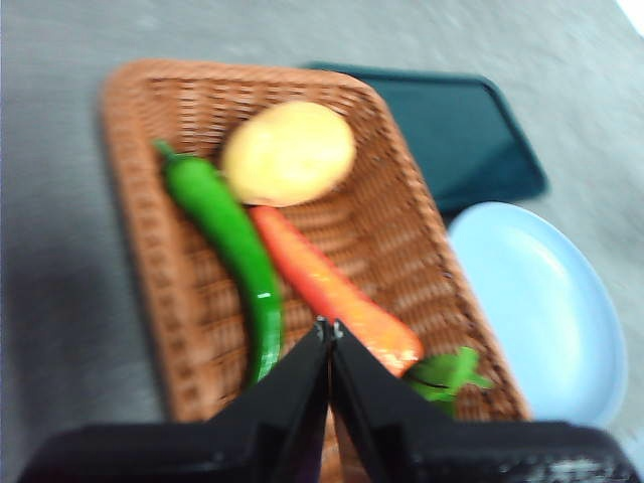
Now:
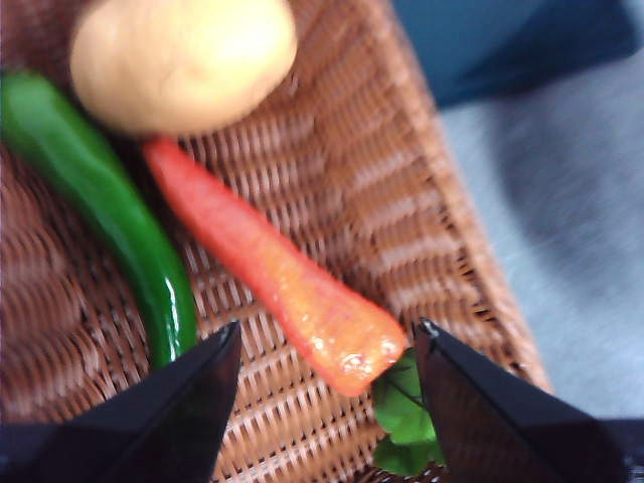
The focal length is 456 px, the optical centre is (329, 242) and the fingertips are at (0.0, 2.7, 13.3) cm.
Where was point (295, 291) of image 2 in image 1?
[352, 308]
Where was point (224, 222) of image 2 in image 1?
[307, 260]
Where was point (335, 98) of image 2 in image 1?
[366, 196]
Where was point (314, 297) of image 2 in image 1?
[365, 312]
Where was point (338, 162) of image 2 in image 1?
[365, 237]
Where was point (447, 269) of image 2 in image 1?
[447, 305]
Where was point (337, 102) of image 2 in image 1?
[367, 199]
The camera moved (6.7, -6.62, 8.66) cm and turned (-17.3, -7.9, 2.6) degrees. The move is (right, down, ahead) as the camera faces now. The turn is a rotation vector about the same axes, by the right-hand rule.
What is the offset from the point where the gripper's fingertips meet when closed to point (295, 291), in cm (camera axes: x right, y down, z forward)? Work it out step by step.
Match in image 1: (352, 308)
Lens distortion: small
Without the rotation = (352, 308) rotated by (17.3, 7.9, -2.6) degrees = (416, 166)
Shift in y = 166 - 291 = -125 px
Pixels from centre = 166 - 242 = -76 px
Depth = (focal length * move down - pixels from centre * move ahead) / shift = (456 * (-6.62) - (-76) * 8.66) / (-125) = (-3018.72 - (-658.16)) / (-125) = -2360.56 / (-125) = 18.9 cm
Right of the camera = (x - centre x) * depth / focal length = (295 - 329) * 18.9 / 456 = -1.4 cm
Down from the camera = (y - centre y) * depth / focal length = (291 - 242) * 18.9 / 456 = 2.0 cm
From the fingertips = (right, down, depth) - fingertips = (-1.4, 2.0, 18.9) - (0.0, 2.7, 13.3) = (-1.4, -0.7, 5.6) cm
If I closed now, would that point be between the fingertips? no
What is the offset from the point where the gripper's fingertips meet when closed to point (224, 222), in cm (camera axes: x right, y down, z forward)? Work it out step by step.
Match in image 1: (307, 260)
Lens distortion: small
Without the rotation = (307, 260) rotated by (17.3, 7.9, -2.6) degrees = (368, 119)
Shift in x = 368 - 224 = 144 px
Pixels from centre = 368 - 329 = 39 px
Depth = (focal length * move right - pixels from centre * move ahead) / shift = (456 * 6.7 - 39 * 8.66) / 144 = (3055.2 - 337.74) / 144 = 2717.46 / 144 = 18.9 cm
Right of the camera = (x - centre x) * depth / focal length = (224 - 329) * 18.9 / 456 = -4.4 cm
Down from the camera = (y - centre y) * depth / focal length = (222 - 242) * 18.9 / 456 = -0.8 cm
From the fingertips = (right, down, depth) - fingertips = (-4.4, -0.8, 18.9) - (0.0, 2.7, 13.3) = (-4.4, -3.5, 5.6) cm
If I closed now, would that point be between the fingertips? no
